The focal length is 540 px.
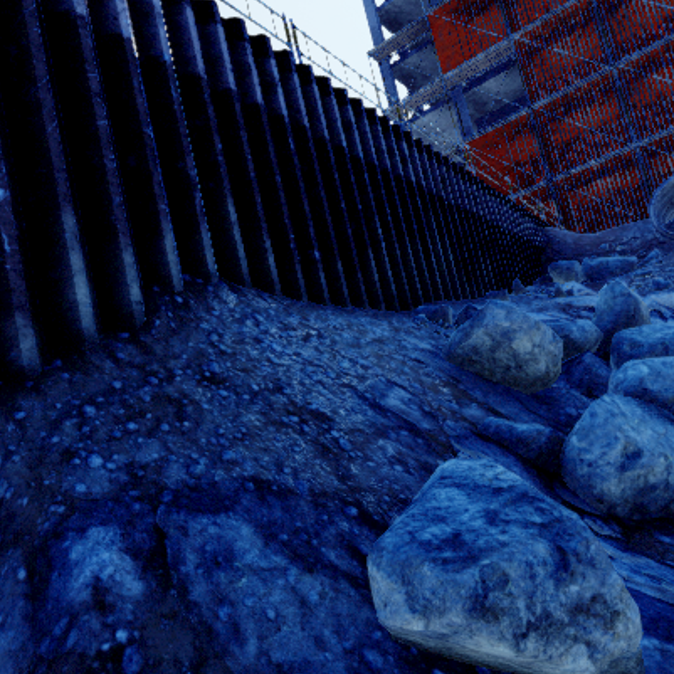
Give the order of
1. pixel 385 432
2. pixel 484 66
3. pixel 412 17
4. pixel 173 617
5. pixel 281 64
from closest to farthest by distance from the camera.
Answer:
pixel 173 617 → pixel 385 432 → pixel 281 64 → pixel 484 66 → pixel 412 17

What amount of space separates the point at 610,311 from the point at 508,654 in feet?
25.0

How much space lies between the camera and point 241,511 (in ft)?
10.2

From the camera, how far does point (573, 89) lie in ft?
91.7

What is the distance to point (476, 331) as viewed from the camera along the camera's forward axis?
565cm

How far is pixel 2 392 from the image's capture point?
3699mm

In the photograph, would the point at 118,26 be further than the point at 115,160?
Yes

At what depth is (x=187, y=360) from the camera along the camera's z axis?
14.6 ft

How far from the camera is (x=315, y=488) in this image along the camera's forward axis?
11.3ft

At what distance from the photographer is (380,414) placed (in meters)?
4.42

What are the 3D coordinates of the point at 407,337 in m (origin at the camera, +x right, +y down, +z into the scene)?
(0.88, 0.01, 6.77)

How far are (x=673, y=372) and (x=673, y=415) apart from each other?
19.9 inches

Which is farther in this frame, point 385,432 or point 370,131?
point 370,131

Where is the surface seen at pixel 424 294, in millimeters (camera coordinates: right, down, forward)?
(1633, -769, 10158)

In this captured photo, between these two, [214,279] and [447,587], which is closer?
[447,587]

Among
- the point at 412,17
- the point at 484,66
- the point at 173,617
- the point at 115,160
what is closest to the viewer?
the point at 173,617

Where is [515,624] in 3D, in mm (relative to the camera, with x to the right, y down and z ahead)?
(629, 1019, 1854)

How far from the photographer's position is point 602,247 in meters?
19.0

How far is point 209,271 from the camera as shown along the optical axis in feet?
18.5

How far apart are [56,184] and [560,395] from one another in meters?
5.09

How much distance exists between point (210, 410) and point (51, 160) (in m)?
2.53

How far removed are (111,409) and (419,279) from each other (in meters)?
7.35

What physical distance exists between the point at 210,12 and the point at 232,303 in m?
4.04
